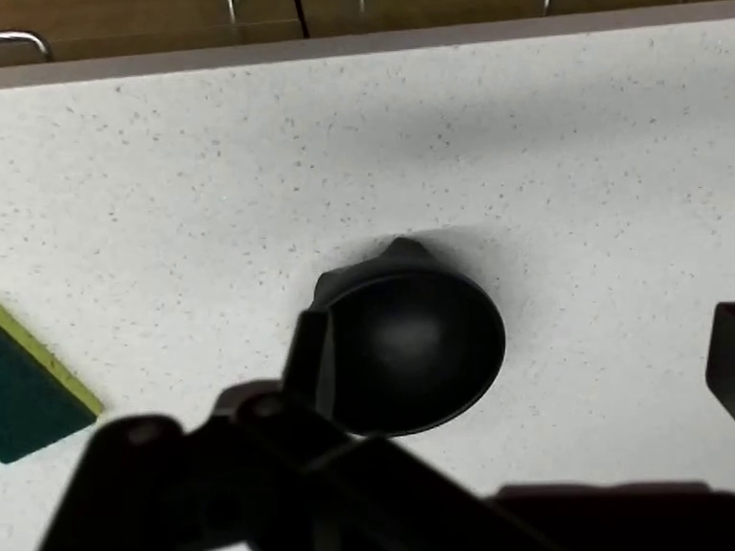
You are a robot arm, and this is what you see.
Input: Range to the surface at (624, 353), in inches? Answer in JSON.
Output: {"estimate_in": 19.8}
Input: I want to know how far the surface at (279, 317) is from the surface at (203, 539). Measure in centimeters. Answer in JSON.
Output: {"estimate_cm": 33.8}
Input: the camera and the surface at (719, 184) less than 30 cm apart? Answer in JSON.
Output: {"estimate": false}
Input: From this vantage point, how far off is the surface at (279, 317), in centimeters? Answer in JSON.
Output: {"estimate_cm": 44.6}
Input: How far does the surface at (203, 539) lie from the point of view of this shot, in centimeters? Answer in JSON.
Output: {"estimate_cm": 11.0}
